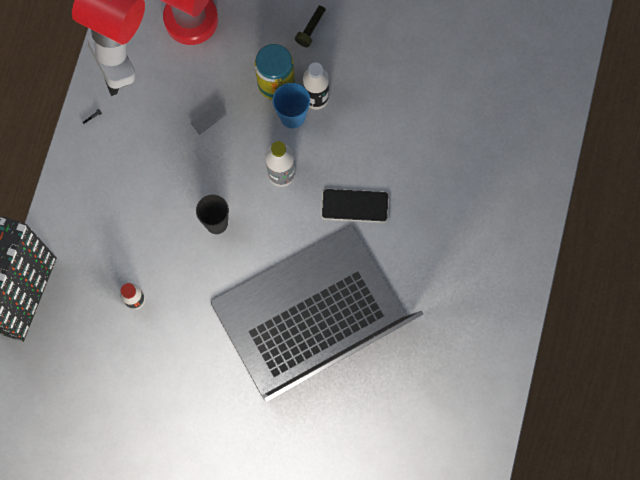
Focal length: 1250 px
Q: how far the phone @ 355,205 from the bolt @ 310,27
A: 0.42 m
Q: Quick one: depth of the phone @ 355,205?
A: 2.68 m
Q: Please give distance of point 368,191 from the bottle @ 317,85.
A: 0.25 m
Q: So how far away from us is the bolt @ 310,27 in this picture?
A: 2.77 m
